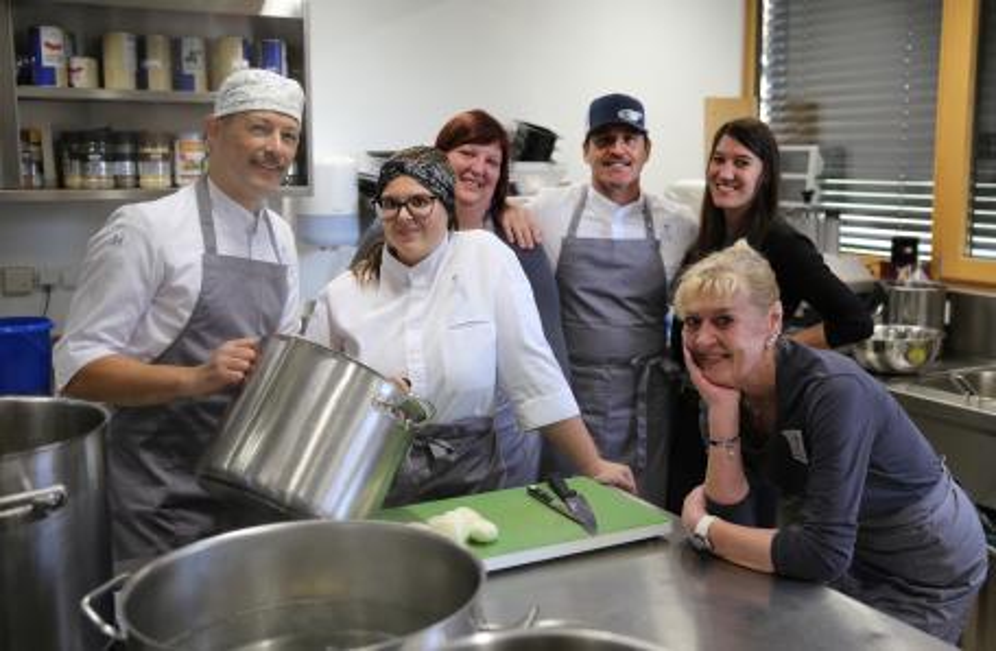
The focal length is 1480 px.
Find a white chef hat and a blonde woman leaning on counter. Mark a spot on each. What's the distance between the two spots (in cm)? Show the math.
White chef hat: at (258, 95), depth: about 316.8 cm
Blonde woman leaning on counter: at (820, 459), depth: about 293.3 cm
Offset in the image plane: about 138.0 cm
Depth offset = 316.8 - 293.3 = 23.5 cm
Distance = sqrt(offset in the image plane^2 + depth offset^2) = sqrt(138.0^2 + 23.5^2) = 140.0 cm
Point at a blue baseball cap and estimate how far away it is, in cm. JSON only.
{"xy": [617, 112], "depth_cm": 408.5}
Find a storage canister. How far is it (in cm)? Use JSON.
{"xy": [46, 55], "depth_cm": 460.0}
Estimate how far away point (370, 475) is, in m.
2.65
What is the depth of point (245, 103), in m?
3.17
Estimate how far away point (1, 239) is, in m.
4.84
